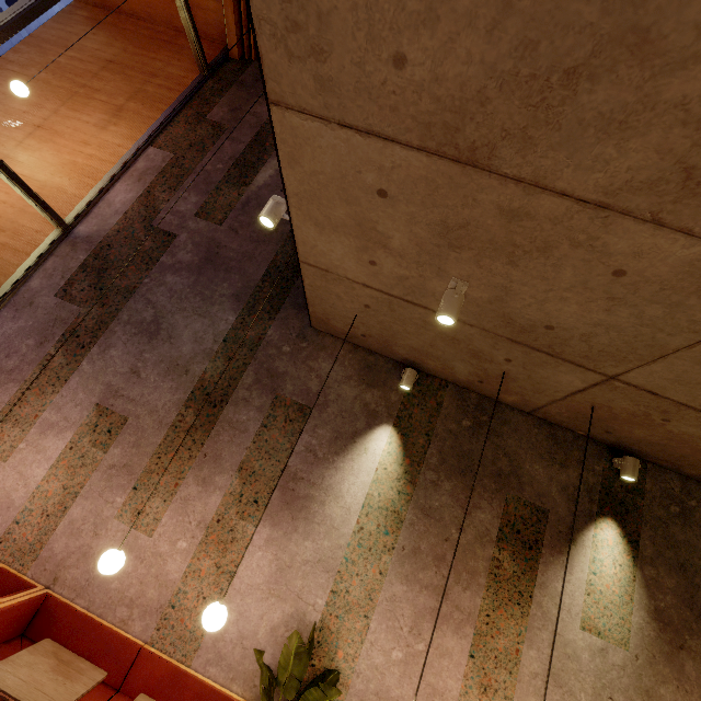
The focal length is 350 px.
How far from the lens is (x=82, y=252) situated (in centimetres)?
518

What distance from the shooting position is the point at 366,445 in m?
4.25

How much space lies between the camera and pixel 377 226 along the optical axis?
2.54 m

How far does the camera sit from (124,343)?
4.67 metres

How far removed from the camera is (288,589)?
3.69m

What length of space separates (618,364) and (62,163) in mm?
8201

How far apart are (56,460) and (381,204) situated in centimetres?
465

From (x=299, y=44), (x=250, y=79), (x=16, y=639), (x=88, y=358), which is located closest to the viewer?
(x=299, y=44)

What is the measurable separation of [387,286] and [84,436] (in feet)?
13.2

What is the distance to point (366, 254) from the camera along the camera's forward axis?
289cm

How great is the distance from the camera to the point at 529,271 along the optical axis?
234 centimetres

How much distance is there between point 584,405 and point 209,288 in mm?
4869

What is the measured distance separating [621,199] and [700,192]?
28cm

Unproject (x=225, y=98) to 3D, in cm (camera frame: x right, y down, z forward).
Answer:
(-232, -468, 649)

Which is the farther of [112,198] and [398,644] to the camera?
[112,198]

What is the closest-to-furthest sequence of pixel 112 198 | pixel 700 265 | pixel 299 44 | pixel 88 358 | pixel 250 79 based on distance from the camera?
pixel 299 44 < pixel 700 265 < pixel 88 358 < pixel 112 198 < pixel 250 79

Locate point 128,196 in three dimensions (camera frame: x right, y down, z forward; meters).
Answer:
(-3.54, -2.45, 5.59)

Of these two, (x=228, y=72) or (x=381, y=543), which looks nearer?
(x=381, y=543)

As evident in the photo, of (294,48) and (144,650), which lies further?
(144,650)

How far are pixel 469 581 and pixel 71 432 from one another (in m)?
4.89

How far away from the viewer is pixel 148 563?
12.3ft

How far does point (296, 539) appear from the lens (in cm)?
386

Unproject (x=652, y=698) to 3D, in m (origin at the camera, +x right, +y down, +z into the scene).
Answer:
(2.94, 3.39, 3.42)
